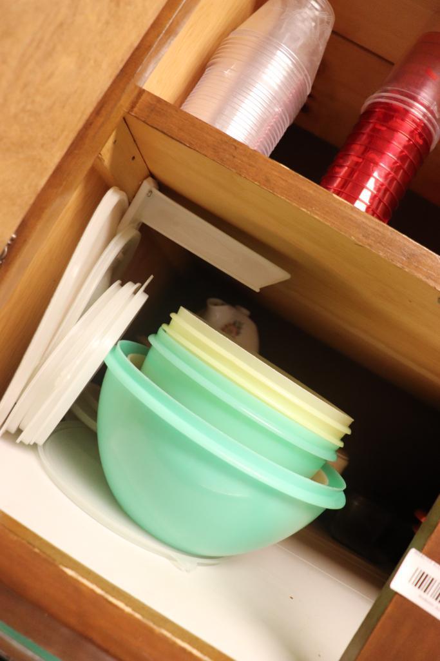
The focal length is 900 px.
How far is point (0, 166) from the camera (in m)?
0.715
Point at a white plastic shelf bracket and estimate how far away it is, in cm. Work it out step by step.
Location: (200, 238)
Opposite edges: (133, 200), (281, 282)
Size in pixels = √((281 − 133)² + (282 − 200)²) = 169 px
Actual size ≈ 18.2 cm
Depth = focal length × actual size ÷ size in pixels = 900 × 18.2 ÷ 169 = 96.9 cm
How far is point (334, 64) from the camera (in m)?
1.124
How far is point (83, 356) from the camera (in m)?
0.917
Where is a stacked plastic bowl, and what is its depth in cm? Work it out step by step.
Location: (214, 443)
Opposite edges: (105, 373), (337, 508)
Size in pixels = √((337 − 105)² + (508 − 373)²) = 268 px
Actual size ≈ 26.6 cm
Depth = focal length × actual size ÷ size in pixels = 900 × 26.6 ÷ 268 = 89.3 cm
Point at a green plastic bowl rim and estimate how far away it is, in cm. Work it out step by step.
Location: (219, 438)
Opposite edges: (106, 362), (336, 509)
Size in pixels = √((336 − 106)² + (509 − 362)²) = 273 px
Actual size ≈ 26.1 cm
Depth = focal length × actual size ÷ size in pixels = 900 × 26.1 ÷ 273 = 86.0 cm
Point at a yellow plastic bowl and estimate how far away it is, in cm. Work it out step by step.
Location: (258, 376)
Opposite edges: (172, 320), (350, 432)
Size in pixels = √((350 − 172)² + (432 − 320)²) = 210 px
Actual size ≈ 21.3 cm
Depth = focal length × actual size ÷ size in pixels = 900 × 21.3 ÷ 210 = 91.3 cm
